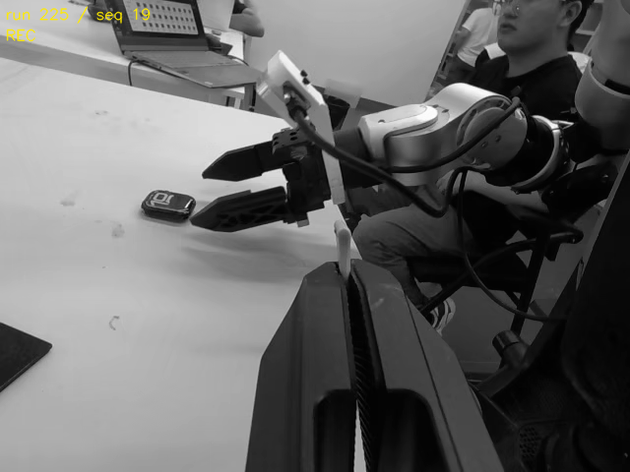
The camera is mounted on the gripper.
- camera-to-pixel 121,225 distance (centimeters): 28.4
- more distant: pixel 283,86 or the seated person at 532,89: seated person at 532,89
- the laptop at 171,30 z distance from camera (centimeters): 91.7
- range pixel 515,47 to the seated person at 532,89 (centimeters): 10.8
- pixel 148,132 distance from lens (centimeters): 44.3
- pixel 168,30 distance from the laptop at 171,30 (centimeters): 1.0
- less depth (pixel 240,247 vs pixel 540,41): pixel 240,247
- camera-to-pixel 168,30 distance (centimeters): 90.9
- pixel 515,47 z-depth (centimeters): 90.5
